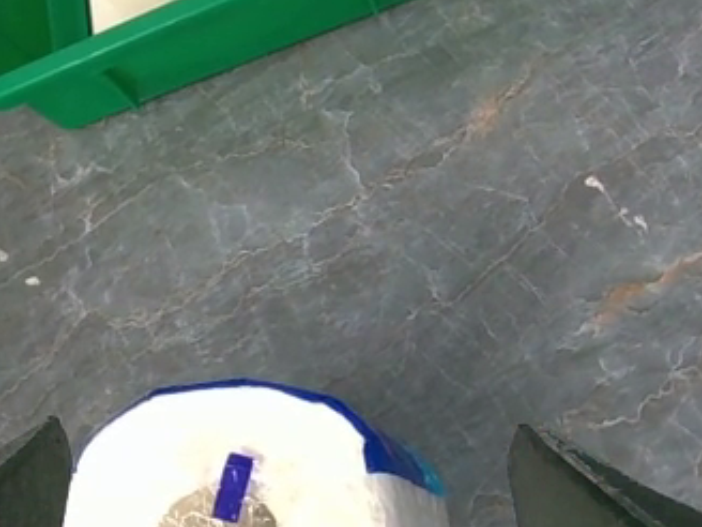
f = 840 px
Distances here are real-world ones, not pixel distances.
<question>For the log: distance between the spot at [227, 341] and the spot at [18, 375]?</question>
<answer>11.0 cm.</answer>
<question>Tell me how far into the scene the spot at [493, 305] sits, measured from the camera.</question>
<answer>34.5 cm.</answer>
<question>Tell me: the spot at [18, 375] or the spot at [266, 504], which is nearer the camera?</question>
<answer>The spot at [266, 504].</answer>
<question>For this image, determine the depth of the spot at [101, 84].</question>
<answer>39.3 cm.</answer>
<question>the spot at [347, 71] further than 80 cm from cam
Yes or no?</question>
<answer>No.</answer>
